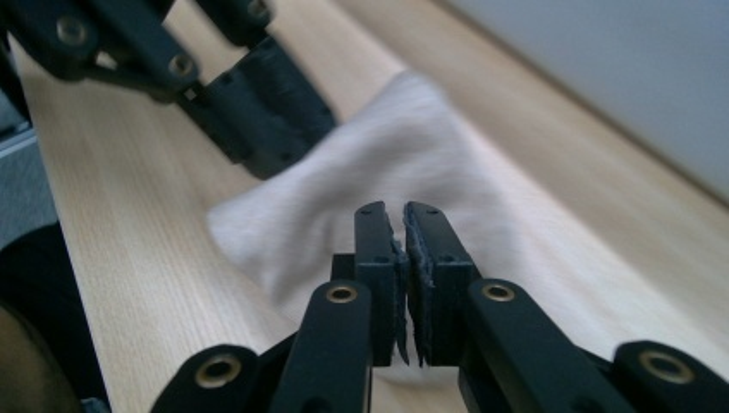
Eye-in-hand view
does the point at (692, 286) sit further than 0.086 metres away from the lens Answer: yes
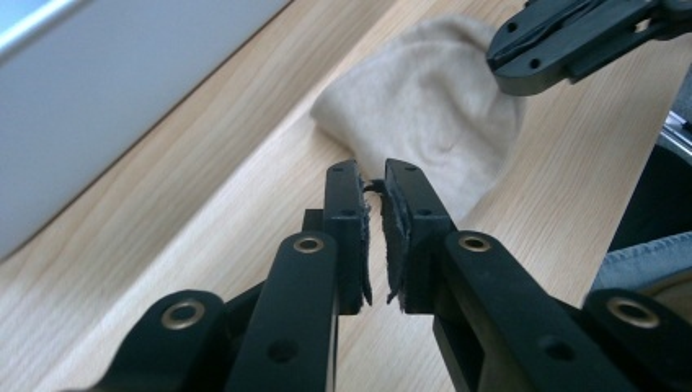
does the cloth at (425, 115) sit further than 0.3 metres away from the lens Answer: no
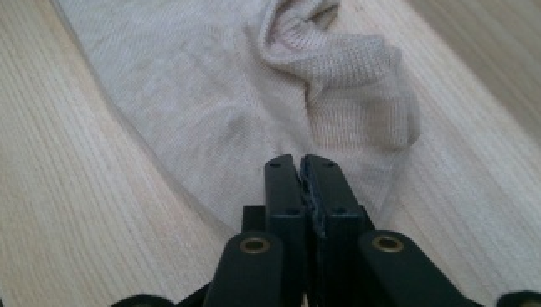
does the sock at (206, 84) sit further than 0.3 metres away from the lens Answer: no
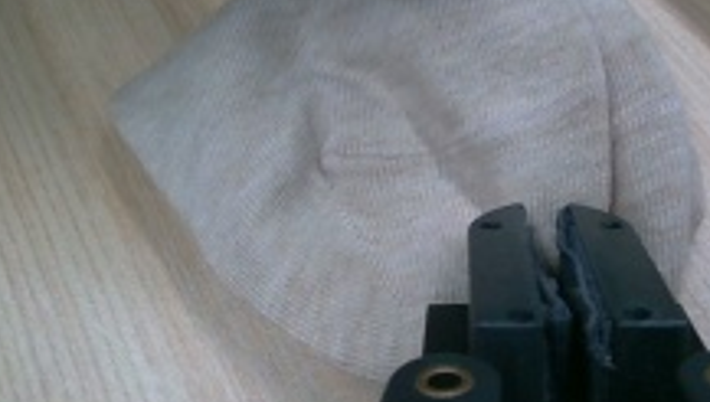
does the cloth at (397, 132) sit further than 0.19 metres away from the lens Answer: no
